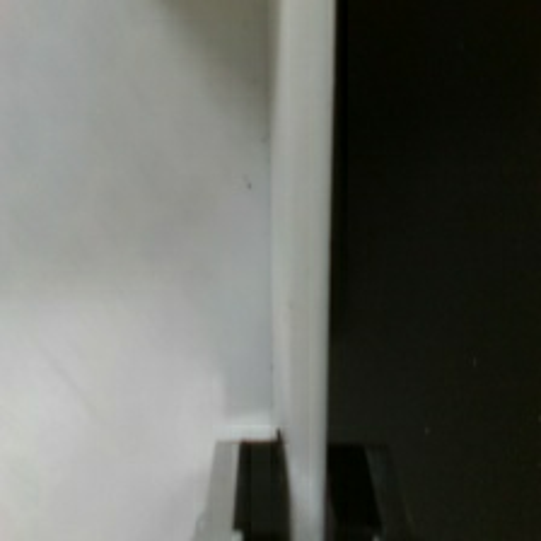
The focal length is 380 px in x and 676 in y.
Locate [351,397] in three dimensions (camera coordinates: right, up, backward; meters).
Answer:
(0.021, -0.020, -0.103)

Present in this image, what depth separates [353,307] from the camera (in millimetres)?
98

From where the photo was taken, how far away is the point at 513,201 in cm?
9.9

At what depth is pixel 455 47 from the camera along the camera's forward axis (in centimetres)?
8.9

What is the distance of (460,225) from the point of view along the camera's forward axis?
9.7cm

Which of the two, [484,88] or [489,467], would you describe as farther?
[489,467]

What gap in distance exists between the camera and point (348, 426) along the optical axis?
105 mm

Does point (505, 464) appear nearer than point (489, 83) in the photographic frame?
No

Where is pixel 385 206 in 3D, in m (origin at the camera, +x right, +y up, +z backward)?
(0.027, 0.008, -0.093)

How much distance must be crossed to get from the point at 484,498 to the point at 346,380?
0.052 metres

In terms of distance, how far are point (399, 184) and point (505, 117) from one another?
0.028 m

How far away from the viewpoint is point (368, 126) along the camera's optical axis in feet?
0.293

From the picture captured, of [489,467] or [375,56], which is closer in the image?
[375,56]

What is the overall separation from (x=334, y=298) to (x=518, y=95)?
0.172ft

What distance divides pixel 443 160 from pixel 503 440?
5.5 centimetres

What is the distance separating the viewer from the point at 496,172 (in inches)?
3.80

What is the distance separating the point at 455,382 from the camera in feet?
0.350
